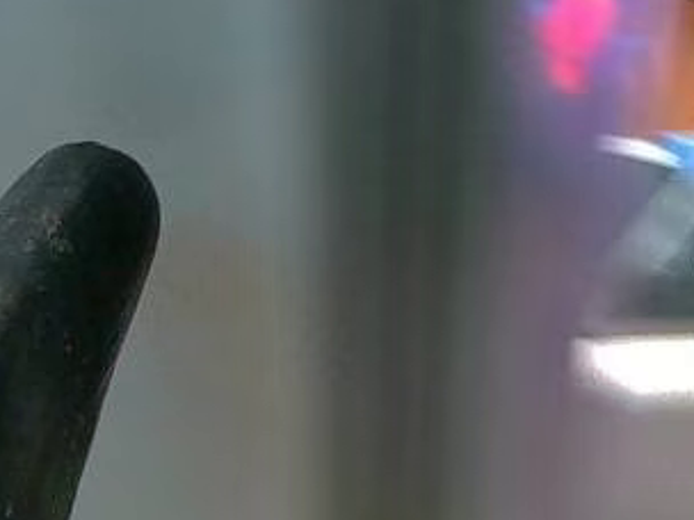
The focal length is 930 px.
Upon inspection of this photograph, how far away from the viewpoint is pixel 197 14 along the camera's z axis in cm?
11.8

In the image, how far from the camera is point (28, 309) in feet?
0.234

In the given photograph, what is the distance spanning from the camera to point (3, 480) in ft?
0.218

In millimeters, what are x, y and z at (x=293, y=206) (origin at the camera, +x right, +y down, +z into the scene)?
(-8, -8, 131)

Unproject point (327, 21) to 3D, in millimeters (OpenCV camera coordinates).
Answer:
(-3, -32, 119)

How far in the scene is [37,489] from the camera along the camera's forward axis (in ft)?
0.239

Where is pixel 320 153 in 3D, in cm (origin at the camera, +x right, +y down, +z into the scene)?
(-0.4, -1.5, 12.7)

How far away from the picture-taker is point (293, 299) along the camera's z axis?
5.39 inches

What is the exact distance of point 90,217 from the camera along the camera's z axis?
85 mm

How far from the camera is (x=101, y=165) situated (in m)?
0.093

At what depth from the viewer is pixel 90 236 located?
0.084 m

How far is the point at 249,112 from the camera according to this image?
4.88 inches
